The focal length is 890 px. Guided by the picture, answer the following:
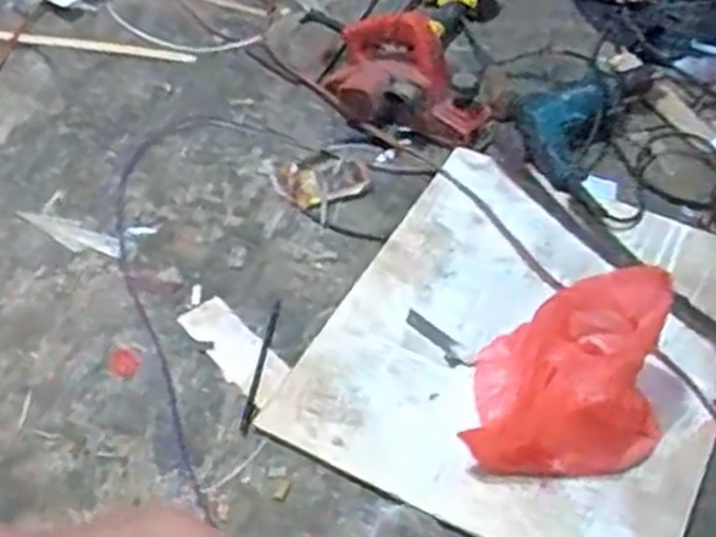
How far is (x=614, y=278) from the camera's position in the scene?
0.910 meters

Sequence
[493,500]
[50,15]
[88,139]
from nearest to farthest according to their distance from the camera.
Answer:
1. [493,500]
2. [88,139]
3. [50,15]

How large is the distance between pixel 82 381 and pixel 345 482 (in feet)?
1.097

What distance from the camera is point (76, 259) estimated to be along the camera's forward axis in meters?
1.145

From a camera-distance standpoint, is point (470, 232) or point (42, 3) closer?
point (470, 232)

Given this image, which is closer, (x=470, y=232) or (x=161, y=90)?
(x=470, y=232)

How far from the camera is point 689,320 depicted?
1031 mm

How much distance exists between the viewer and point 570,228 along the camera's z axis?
1.133 m

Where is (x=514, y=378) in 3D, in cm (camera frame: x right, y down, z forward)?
(16.4, 11.6, 94.0)

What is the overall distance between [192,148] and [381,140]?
27.6 cm

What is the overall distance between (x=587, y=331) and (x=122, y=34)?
0.969m

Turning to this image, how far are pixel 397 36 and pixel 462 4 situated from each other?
0.281 metres

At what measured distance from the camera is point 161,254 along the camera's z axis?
3.792 ft

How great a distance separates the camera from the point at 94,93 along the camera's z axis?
1.387m

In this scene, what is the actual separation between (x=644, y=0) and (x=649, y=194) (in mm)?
461

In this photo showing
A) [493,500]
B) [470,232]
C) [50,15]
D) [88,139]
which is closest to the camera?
[493,500]

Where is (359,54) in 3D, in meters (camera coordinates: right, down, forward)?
(0.002, -0.320, 1.328)

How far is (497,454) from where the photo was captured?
0.903m

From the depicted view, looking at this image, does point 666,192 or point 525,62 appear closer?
point 666,192

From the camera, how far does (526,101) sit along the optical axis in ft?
4.138

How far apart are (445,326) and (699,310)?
290 mm

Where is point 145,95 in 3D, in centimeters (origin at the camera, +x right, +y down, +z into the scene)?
(-33.1, -26.9, 137.6)

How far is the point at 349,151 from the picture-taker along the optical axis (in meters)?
1.258
